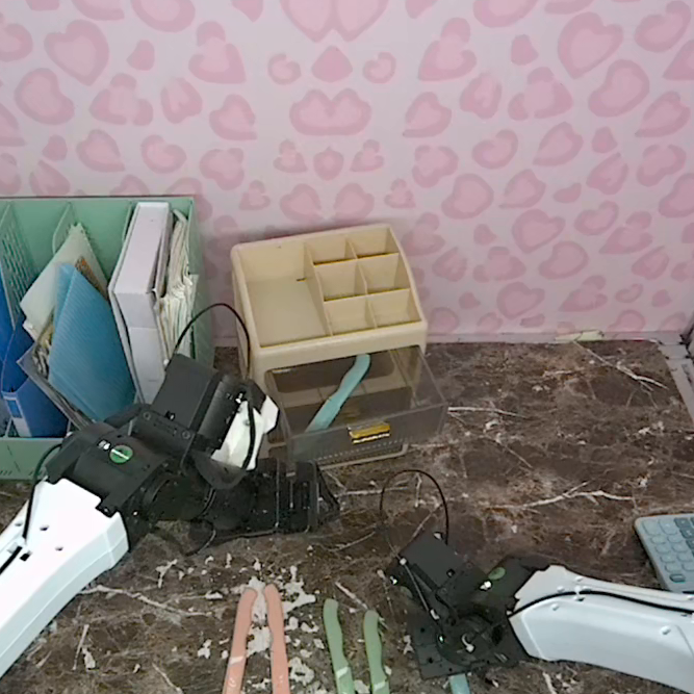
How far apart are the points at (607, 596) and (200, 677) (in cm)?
49.5
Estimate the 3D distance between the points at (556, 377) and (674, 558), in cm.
33.1
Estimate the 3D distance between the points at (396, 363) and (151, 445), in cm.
48.1
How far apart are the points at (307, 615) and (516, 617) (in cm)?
36.8
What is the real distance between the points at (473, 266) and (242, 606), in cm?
60.8
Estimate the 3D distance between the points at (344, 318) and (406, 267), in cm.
9.5
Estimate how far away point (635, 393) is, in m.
1.16
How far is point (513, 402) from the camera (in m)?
1.17
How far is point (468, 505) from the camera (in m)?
1.04
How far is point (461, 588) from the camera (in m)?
0.72
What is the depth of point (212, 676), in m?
0.90
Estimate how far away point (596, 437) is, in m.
1.12
